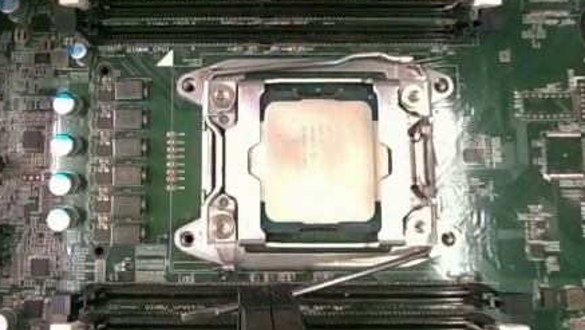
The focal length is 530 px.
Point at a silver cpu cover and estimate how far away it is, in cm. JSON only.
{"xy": [328, 153], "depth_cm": 18.7}
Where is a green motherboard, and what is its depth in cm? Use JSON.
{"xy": [549, 122], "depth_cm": 19.7}
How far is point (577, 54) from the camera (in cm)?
20.0
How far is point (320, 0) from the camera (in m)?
0.200
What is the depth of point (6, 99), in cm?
19.9
